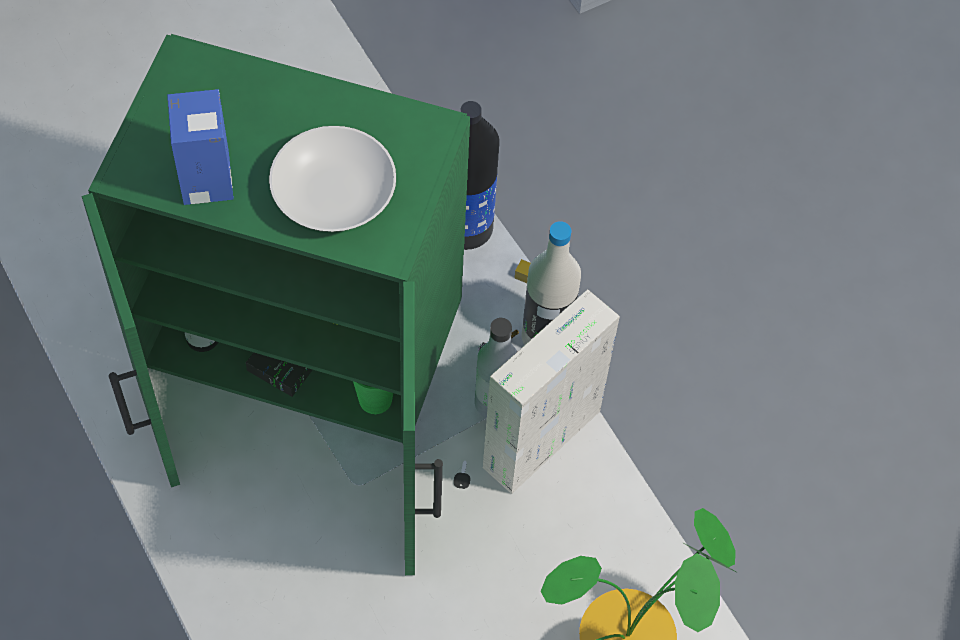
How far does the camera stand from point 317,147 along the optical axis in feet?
7.41

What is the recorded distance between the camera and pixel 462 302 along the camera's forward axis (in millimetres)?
2721

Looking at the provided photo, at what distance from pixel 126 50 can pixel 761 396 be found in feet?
4.46

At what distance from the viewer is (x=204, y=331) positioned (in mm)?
2494

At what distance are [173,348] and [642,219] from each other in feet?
4.10

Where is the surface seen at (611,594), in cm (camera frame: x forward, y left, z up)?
(237.4, -17.7, -36.9)

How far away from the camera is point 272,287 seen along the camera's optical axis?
235.3 centimetres

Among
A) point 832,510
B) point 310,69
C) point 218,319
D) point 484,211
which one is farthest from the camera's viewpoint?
point 832,510

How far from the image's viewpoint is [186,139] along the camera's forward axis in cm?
211.3

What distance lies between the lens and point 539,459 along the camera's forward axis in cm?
255.7

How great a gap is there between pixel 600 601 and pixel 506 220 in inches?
52.95

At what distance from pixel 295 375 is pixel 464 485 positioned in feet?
0.98

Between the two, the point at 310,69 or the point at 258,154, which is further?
the point at 310,69

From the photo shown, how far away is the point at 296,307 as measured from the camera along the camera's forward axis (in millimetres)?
2340

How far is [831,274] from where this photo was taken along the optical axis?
3.54 metres

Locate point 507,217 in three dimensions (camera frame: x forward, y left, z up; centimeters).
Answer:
(358.1, -5.6, 20.8)

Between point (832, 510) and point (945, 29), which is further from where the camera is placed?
point (945, 29)
